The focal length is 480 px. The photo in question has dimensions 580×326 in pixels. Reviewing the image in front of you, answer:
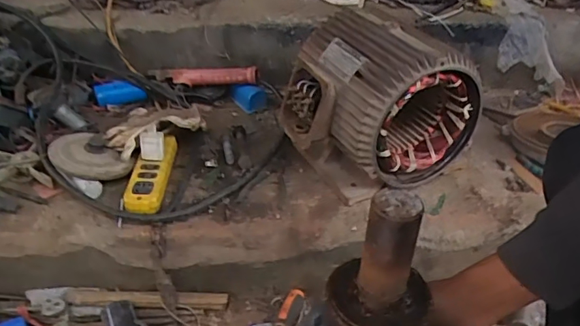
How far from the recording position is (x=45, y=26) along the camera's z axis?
1.245 m

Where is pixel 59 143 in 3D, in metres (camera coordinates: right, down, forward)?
(-0.427, -0.036, 0.922)

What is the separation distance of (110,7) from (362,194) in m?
0.914

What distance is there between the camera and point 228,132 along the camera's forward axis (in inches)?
42.77

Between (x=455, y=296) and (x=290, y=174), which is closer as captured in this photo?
(x=455, y=296)

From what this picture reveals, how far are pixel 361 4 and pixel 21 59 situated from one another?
0.806 m

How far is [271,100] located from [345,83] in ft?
1.330

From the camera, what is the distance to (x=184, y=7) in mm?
1310

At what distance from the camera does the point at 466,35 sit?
3.852 feet

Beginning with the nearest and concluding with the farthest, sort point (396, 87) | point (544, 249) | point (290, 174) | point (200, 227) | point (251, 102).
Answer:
point (544, 249)
point (396, 87)
point (200, 227)
point (290, 174)
point (251, 102)

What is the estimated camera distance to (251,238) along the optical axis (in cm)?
85.0

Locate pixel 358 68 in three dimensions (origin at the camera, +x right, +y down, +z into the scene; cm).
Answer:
(11.5, -15.6, 80.1)

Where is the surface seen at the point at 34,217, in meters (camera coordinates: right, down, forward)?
(-0.442, 0.096, 0.859)

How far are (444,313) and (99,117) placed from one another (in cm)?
90.1

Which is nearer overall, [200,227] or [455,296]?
[455,296]

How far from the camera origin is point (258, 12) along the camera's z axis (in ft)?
4.050

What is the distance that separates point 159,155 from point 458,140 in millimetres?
552

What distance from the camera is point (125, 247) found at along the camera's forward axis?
2.743ft

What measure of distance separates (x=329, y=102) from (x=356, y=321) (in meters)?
0.486

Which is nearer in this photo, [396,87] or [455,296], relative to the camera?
[455,296]

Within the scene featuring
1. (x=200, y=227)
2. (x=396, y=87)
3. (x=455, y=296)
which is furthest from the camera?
(x=200, y=227)

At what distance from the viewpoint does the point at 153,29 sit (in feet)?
4.164

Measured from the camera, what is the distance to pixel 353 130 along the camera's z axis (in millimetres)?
791
